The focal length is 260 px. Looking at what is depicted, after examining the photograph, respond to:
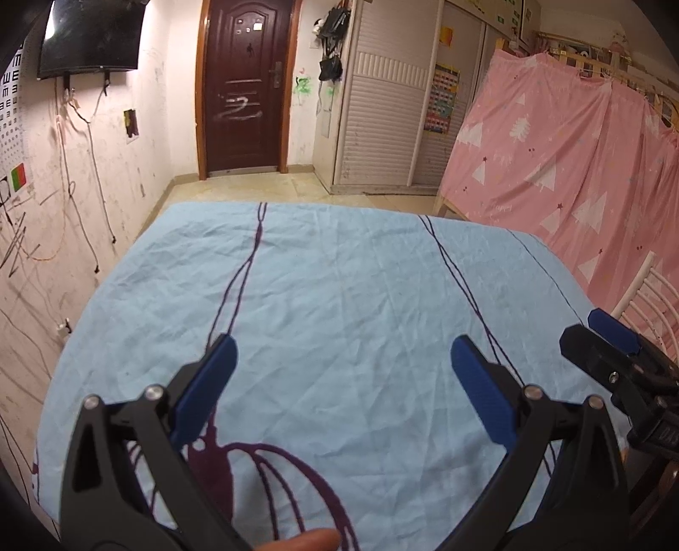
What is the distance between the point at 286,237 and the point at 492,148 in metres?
1.662

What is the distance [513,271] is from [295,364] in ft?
0.895

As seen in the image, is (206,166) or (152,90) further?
(206,166)

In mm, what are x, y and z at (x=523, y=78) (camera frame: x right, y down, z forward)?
(1141, -1200, 1011)

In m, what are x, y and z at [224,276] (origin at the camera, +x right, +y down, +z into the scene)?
(-0.100, 0.007, 0.204)

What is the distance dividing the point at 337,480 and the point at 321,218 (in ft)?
0.841

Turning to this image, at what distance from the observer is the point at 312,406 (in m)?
0.132

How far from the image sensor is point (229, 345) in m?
0.102

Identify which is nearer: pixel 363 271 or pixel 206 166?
pixel 363 271

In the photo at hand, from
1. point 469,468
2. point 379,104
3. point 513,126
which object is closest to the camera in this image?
point 469,468

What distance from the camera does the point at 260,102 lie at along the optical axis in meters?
1.988

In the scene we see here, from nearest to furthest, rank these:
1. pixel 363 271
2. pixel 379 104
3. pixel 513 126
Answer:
pixel 363 271
pixel 513 126
pixel 379 104

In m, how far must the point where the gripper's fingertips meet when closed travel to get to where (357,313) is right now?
0.065

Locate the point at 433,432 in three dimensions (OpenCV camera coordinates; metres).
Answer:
(0.052, 0.097, 0.124)

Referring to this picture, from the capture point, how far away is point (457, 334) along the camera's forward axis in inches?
7.42

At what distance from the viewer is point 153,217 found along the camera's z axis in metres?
1.604

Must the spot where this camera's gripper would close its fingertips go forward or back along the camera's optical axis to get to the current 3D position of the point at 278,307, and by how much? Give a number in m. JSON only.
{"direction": "forward", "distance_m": 0.058}

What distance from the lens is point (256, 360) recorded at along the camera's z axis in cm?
15.0

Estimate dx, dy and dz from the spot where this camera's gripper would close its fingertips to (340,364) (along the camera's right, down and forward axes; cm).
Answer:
(-0.2, 2.6, 2.7)

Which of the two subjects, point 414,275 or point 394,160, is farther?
point 394,160

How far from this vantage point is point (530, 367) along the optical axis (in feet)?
0.535

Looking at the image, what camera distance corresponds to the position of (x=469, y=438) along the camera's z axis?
0.120m

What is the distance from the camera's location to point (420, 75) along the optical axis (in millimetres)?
1669

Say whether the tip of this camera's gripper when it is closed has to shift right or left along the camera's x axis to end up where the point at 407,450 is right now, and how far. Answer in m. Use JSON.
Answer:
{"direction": "right", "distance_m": 0.035}

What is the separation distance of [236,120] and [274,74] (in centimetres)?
55.7

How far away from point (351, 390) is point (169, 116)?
265.5 centimetres

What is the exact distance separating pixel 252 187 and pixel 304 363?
7.506 ft
